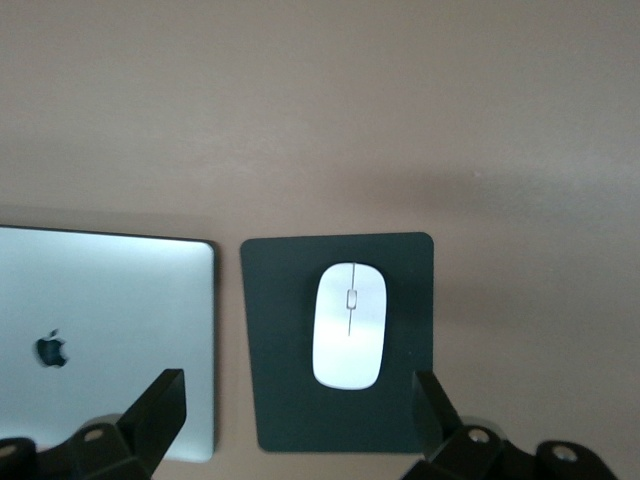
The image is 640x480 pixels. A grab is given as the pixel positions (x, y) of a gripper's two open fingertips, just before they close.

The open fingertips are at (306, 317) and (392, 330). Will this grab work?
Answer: Yes

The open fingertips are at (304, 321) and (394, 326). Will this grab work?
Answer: Yes

